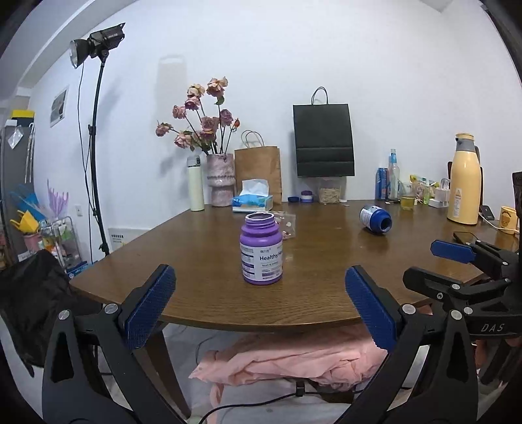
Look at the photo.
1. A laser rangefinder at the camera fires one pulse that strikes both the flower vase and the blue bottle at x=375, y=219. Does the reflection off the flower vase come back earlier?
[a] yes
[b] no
[b] no
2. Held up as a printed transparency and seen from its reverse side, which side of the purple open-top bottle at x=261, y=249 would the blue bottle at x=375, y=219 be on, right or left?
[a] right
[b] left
[b] left
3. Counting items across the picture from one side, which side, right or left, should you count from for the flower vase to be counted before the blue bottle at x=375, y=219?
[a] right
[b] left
[b] left
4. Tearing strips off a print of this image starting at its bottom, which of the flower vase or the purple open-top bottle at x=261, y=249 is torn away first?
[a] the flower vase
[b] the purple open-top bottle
[b] the purple open-top bottle
